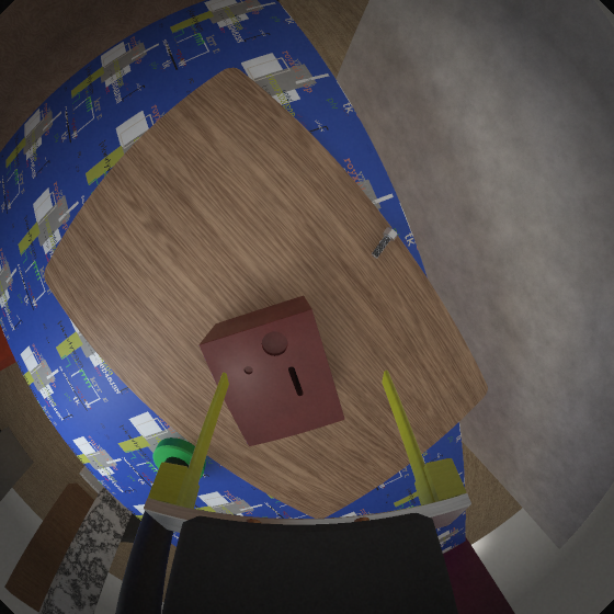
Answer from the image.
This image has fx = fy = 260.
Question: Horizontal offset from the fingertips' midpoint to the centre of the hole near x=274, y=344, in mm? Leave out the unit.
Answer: 22

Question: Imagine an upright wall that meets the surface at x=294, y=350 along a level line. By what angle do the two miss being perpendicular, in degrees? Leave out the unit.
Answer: 0

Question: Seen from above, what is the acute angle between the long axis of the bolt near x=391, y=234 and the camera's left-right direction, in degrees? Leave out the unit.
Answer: 53

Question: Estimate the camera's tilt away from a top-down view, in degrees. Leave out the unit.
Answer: 14

